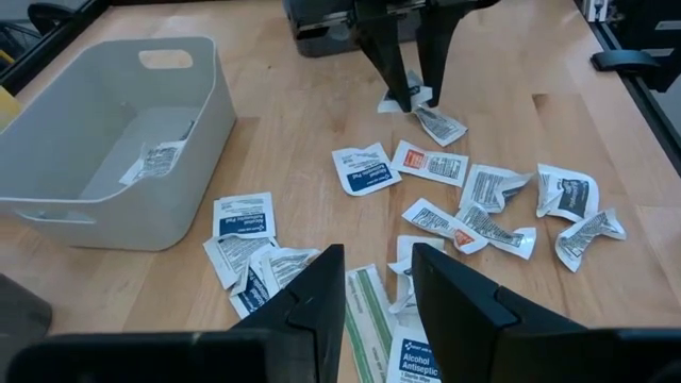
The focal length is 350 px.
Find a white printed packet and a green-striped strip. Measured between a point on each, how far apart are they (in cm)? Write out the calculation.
White printed packet: pixel (367, 176), depth ≈ 30.5 cm
Green-striped strip: pixel (363, 276), depth ≈ 25.0 cm
Gap in the image plane ≈ 7.6 cm
Depth gap = 30.5 - 25.0 = 5.5 cm
Straight-line distance = sqrt(gap in the image plane^2 + depth gap^2) = sqrt(7.6^2 + 5.5^2) = 9.4 cm
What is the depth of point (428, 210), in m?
0.277
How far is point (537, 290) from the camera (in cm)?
23.1
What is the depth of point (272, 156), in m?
0.333
